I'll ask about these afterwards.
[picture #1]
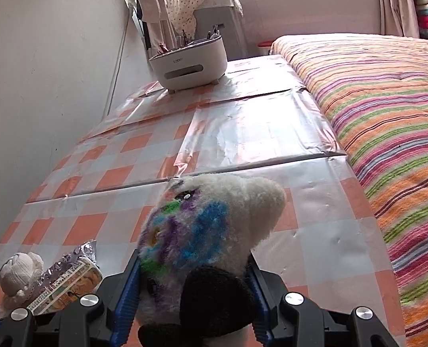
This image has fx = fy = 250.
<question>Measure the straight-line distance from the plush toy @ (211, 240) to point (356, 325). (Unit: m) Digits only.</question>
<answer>0.065</answer>
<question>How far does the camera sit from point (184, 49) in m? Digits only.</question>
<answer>0.575</answer>
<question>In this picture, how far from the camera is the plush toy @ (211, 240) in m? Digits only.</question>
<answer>0.096</answer>
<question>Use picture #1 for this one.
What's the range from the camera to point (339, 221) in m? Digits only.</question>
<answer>0.196</answer>
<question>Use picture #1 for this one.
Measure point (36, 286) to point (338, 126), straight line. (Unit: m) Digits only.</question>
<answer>0.486</answer>
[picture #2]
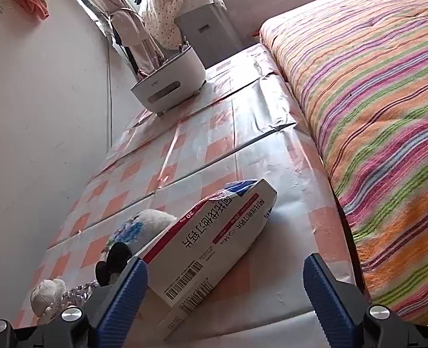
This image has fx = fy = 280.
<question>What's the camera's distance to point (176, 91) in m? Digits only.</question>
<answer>0.727</answer>
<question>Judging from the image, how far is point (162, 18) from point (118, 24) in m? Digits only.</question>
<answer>0.469</answer>
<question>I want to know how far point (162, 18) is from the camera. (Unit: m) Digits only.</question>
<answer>1.761</answer>
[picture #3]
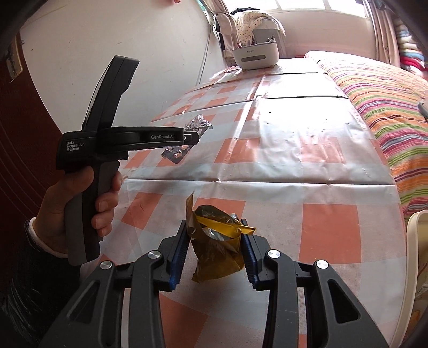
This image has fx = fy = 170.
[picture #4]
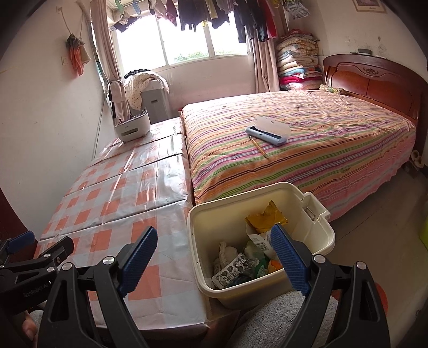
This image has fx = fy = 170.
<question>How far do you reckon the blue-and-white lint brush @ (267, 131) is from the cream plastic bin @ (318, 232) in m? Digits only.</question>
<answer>0.358</answer>
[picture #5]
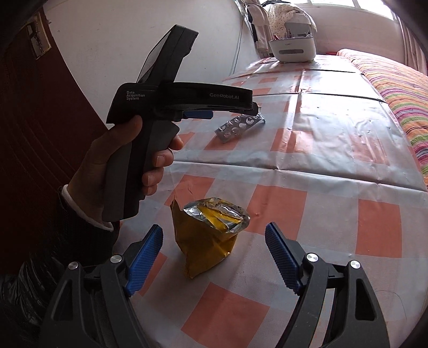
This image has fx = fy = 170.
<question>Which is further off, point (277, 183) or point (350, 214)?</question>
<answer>point (277, 183)</answer>
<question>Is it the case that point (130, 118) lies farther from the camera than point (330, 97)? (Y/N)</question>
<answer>N</answer>
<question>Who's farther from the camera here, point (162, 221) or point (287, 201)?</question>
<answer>point (162, 221)</answer>
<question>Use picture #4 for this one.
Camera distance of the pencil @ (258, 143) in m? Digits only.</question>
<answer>0.479</answer>
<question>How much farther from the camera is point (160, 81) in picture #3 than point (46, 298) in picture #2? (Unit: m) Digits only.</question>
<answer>0.425</answer>
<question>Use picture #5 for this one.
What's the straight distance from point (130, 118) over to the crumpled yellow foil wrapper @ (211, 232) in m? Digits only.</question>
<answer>0.112</answer>
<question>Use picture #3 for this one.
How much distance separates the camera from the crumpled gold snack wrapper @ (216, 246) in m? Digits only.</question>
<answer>0.095</answer>
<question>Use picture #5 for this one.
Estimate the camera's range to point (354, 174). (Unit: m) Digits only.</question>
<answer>0.130</answer>
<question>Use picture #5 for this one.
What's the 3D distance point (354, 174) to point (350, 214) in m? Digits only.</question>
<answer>0.052</answer>
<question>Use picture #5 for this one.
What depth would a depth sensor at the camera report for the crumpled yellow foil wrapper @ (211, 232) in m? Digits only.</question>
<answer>0.114</answer>
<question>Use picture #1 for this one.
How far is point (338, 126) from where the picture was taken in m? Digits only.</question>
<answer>0.374</answer>
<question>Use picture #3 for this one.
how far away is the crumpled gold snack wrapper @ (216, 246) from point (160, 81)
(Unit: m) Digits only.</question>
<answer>0.891</answer>
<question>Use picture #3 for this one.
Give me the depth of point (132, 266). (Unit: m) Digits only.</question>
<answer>0.068</answer>
